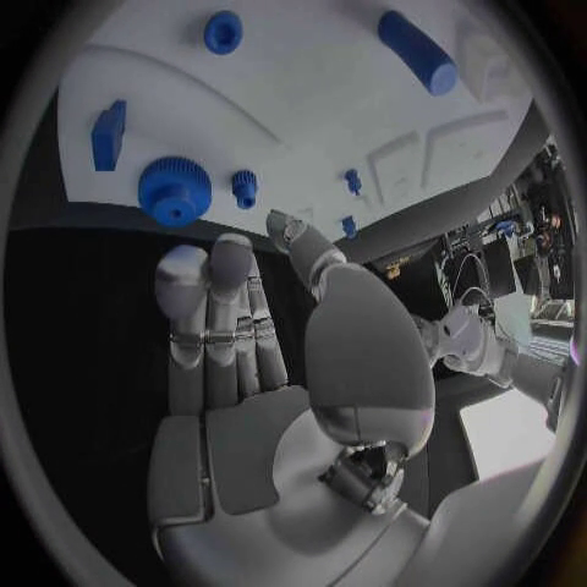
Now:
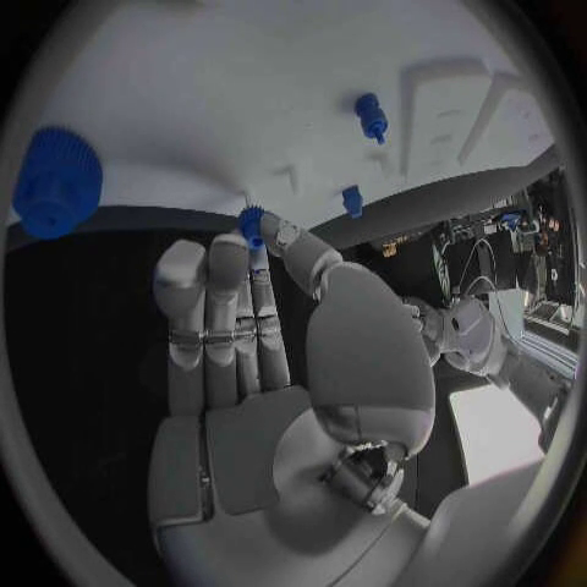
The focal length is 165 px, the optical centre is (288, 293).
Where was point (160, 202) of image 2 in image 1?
[227, 223]
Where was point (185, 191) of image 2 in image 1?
[245, 218]
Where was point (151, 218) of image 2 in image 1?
[214, 233]
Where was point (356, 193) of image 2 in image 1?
[351, 221]
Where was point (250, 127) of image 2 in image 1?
[290, 189]
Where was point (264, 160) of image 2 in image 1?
[294, 205]
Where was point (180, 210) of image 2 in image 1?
[236, 230]
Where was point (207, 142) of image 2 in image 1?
[267, 194]
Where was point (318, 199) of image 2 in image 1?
[325, 227]
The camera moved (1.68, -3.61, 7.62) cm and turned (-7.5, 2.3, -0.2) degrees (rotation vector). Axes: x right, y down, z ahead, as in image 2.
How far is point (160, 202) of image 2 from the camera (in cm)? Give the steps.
Match in image 1: (227, 223)
Lens distortion: too large to triangulate
Depth ~ 9.7 cm
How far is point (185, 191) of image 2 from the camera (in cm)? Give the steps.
Match in image 1: (245, 218)
Lens distortion: too large to triangulate
Depth ~ 9.8 cm
